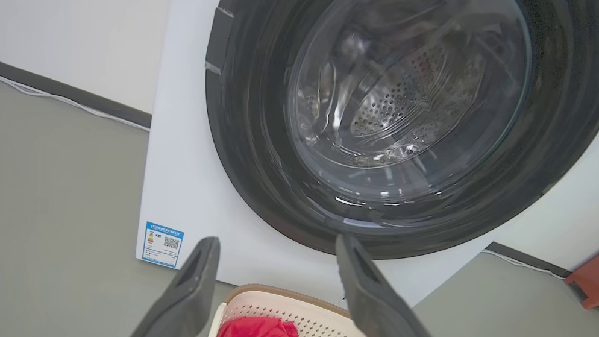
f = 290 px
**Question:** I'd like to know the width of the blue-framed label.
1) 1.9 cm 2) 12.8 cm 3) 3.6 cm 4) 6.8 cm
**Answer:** 4

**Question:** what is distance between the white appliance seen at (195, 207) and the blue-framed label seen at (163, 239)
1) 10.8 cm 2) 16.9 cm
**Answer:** 1

